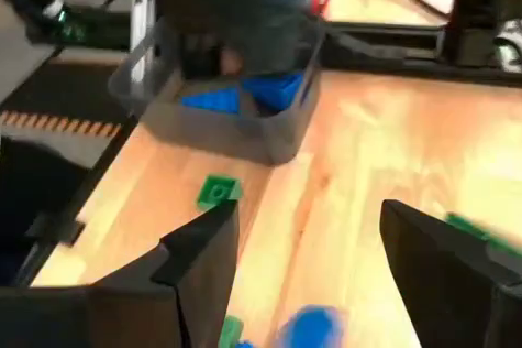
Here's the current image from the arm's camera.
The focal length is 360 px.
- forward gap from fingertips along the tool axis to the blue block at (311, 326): 10.5 centimeters
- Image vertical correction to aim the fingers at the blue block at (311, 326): down
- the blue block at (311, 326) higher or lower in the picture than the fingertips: lower
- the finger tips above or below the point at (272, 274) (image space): above
